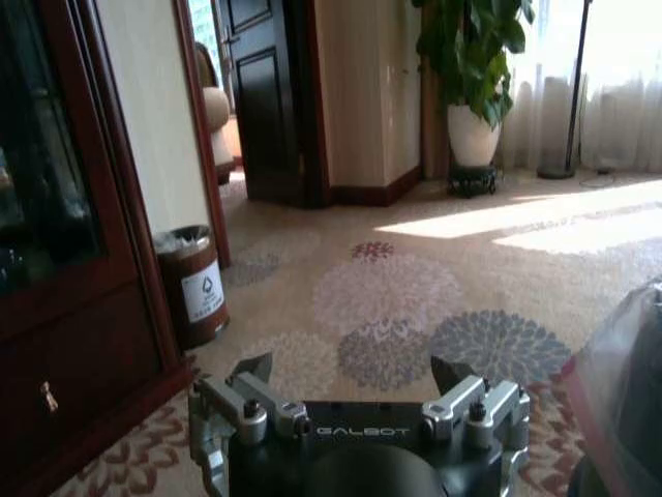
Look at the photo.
**Question:** Estimate how far from the lens the surface at (x=302, y=200) is. Give it in cm. Round it. Don't use digits.
**Answer:** two hundred twenty-eight centimetres

**Question:** How far away does the surface at (x=310, y=175) sit from the point where this was shot, in cm? Round it. Don't use digits.
**Answer:** two hundred twenty-three centimetres

**Question:** Given the surface at (x=596, y=98) and the surface at (x=174, y=357), return the one closer to the camera.
**Answer:** the surface at (x=174, y=357)

**Question:** Distance of the surface at (x=356, y=187) from the lens, in cm? Round it. Don't use digits.
**Answer:** two hundred eighteen centimetres

**Question:** How far off is the surface at (x=349, y=321) from whoever took this picture, in cm? Round it. Don't use digits.
**Answer:** one hundred twelve centimetres

**Question:** Estimate the distance from the camera to the surface at (x=565, y=183). Give it in cm. Round it. Don't use digits.
**Answer:** two hundred one centimetres

**Question:** How far from the surface at (x=310, y=175) is the surface at (x=174, y=357), in cm? Round it. Don't use digits.
**Answer:** one hundred forty-five centimetres

